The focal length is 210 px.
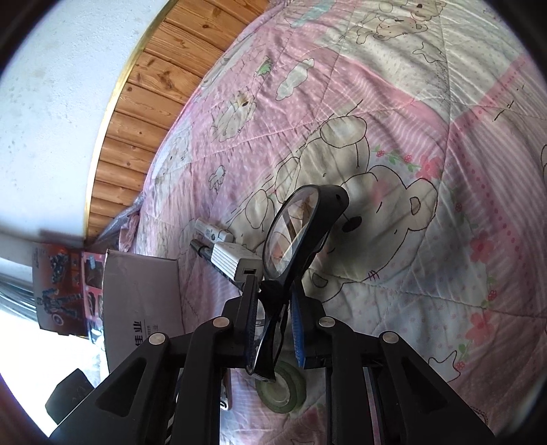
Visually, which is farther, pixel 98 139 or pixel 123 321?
pixel 98 139

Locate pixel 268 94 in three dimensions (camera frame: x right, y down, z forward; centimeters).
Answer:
(-0.3, -16.7, 23.2)

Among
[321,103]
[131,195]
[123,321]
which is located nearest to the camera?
[321,103]

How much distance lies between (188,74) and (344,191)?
532mm

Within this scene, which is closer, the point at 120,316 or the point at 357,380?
the point at 357,380

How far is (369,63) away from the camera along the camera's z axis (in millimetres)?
134

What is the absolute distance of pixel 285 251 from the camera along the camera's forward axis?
12.0 centimetres

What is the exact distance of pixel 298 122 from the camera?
0.605 feet

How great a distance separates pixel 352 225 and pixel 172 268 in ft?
0.933

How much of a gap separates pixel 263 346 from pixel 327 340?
5.5 centimetres

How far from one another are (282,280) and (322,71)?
8.16 inches

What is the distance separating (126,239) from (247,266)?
0.684 metres

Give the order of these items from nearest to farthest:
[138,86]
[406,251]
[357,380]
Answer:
[357,380] → [406,251] → [138,86]

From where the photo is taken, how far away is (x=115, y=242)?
737 mm

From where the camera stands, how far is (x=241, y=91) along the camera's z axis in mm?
291

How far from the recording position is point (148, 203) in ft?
1.885

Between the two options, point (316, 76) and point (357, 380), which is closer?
point (357, 380)

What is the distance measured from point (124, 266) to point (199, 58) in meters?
0.496

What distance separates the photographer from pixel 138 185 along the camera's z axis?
0.635 meters

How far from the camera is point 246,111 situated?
261 mm

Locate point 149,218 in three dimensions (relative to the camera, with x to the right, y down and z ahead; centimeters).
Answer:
(-33.9, -2.3, 52.5)

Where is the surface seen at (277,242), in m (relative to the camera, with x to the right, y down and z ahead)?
(0.004, 0.010, 0.132)

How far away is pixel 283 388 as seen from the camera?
13.3 centimetres
